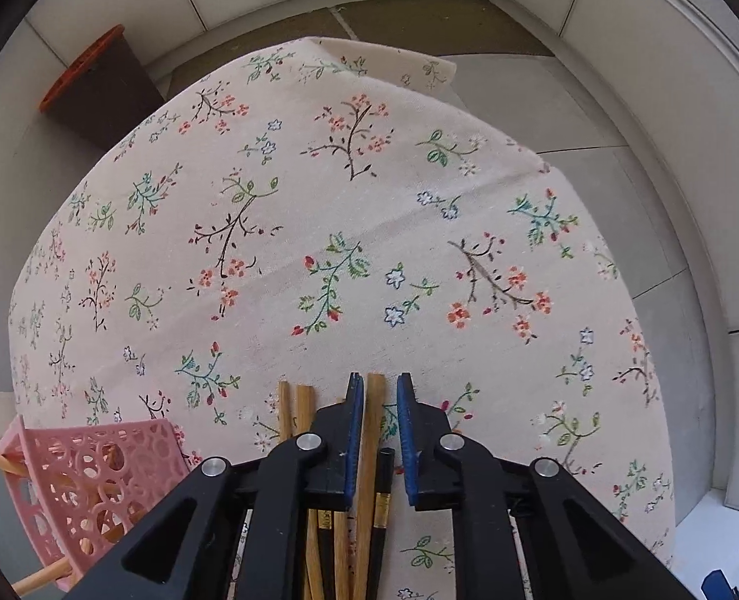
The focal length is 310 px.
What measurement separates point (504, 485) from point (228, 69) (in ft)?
0.929

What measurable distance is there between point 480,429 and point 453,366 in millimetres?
33

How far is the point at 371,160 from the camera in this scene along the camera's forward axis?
155 millimetres

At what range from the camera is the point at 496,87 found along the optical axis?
1.549 feet

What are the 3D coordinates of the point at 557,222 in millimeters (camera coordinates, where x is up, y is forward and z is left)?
(43, 142, -102)

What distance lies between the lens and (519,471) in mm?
66

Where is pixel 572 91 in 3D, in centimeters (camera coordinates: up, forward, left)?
(48.7, 46.7, -45.9)

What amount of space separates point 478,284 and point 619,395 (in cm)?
10.4

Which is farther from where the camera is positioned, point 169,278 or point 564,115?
point 564,115

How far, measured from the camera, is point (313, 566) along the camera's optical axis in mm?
111

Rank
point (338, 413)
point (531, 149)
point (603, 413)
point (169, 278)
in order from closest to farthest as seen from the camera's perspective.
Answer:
point (338, 413) < point (603, 413) < point (169, 278) < point (531, 149)

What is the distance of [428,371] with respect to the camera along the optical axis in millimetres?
133

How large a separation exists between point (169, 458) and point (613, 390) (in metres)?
0.239

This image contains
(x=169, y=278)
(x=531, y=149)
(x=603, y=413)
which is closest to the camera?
(x=603, y=413)

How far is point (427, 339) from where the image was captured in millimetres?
136

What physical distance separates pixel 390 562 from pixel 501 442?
0.085 metres

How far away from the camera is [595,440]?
117mm

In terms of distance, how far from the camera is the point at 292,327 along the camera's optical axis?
14.2 cm

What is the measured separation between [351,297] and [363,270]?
1.4cm

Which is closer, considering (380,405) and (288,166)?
(380,405)

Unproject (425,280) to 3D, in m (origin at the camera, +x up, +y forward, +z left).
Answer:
(0.009, 0.141, -0.026)

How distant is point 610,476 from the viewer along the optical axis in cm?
11.1
